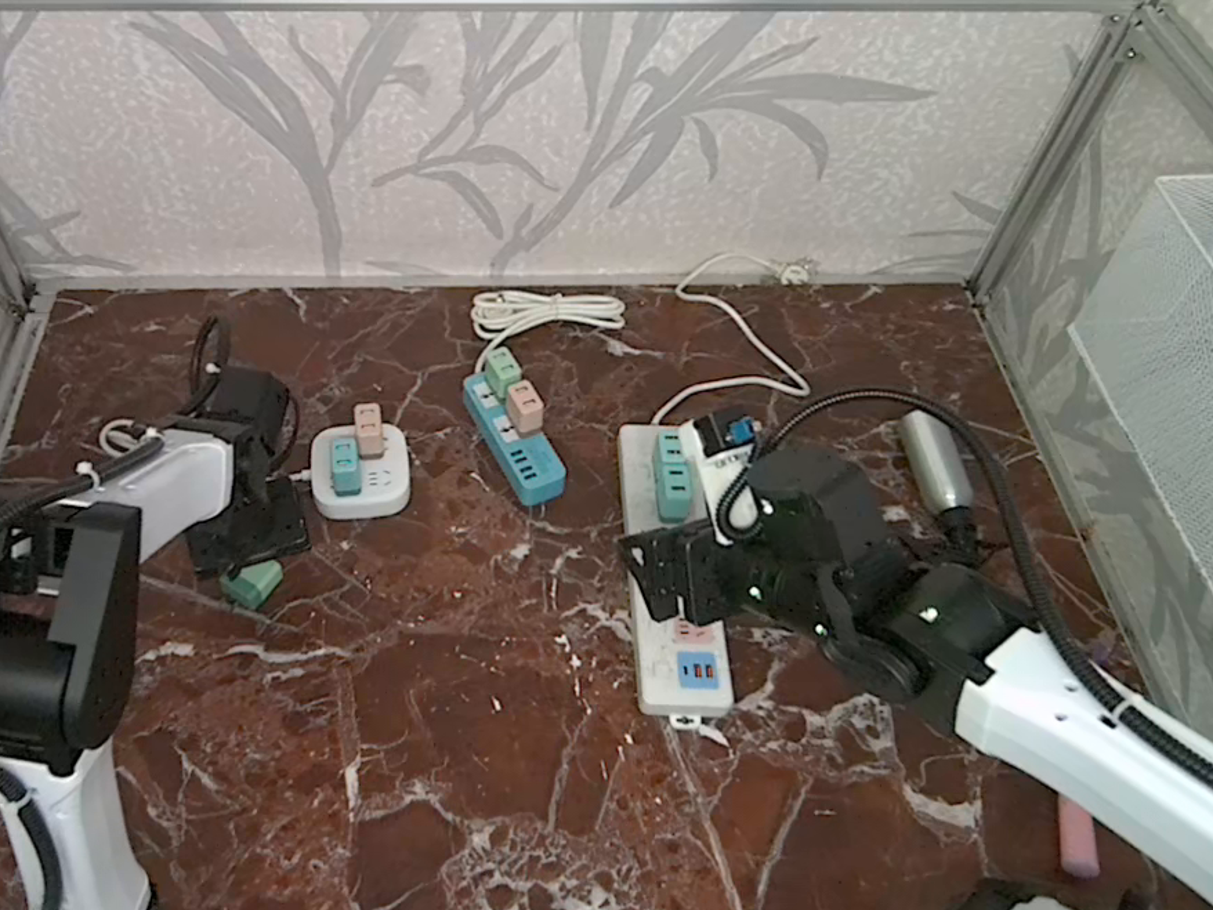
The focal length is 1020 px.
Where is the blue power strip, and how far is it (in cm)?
(527, 466), 104.8 cm
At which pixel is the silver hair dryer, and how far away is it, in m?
(938, 467), 1.043 m
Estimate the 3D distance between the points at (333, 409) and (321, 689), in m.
0.324
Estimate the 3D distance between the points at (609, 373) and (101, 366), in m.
0.588
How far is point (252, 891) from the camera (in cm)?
81.7
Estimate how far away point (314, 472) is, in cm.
104.5
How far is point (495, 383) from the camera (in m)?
1.082
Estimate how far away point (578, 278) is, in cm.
127.8
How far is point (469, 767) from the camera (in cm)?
88.1
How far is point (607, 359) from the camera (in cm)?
118.0
